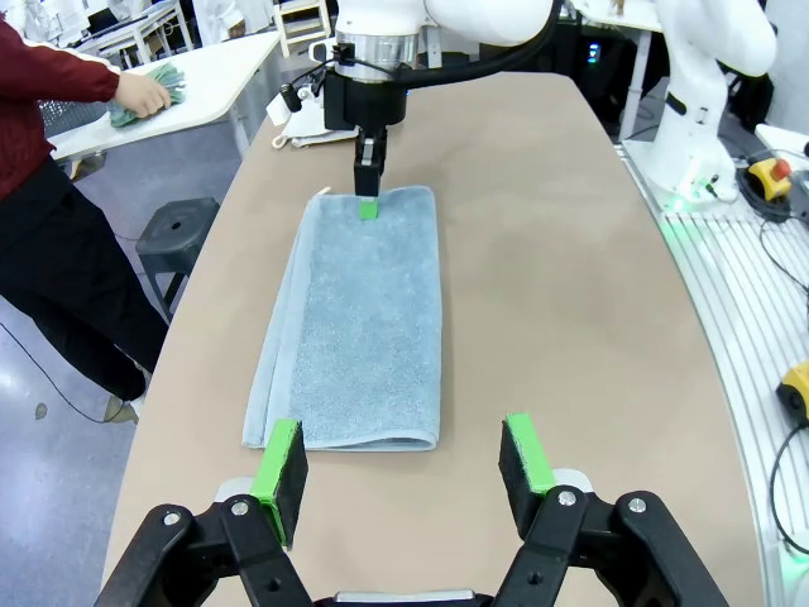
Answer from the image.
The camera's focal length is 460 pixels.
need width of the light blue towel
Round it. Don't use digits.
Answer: eighteen centimetres
